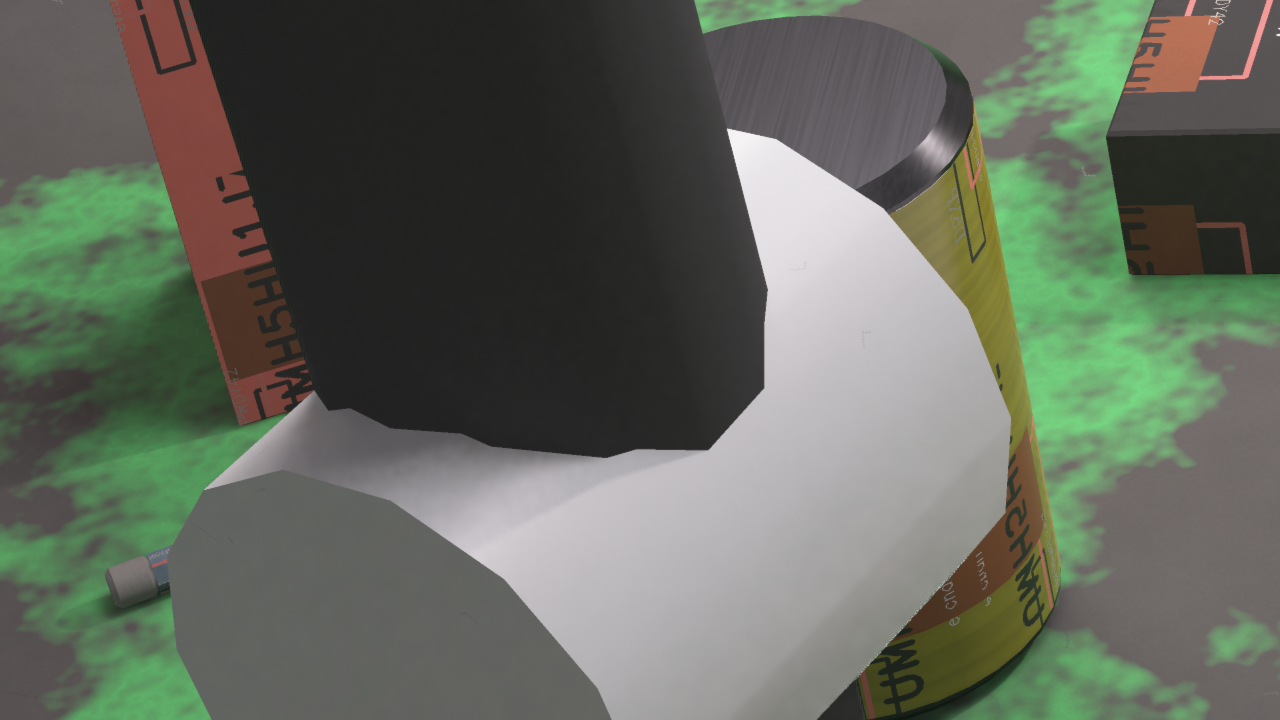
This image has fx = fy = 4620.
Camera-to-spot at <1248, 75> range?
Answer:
It's about 91.9 cm away.
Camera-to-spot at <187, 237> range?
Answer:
It's about 92.5 cm away.
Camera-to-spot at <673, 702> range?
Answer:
It's about 60.3 cm away.
